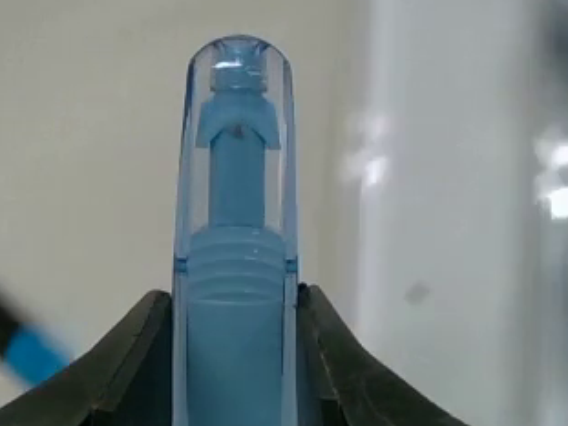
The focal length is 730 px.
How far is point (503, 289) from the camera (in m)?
0.297
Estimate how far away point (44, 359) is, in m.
0.378
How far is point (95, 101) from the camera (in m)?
0.409
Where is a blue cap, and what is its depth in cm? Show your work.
Position in the image: (236, 267)
Endpoints: (174, 251), (296, 251)
Size in the image = 296 - 174 = 122 px
Actual size: about 2.4 cm
Distance from the camera = focal length * actual size / size in the image = 730 * 2.4 / 122 = 14.4 cm
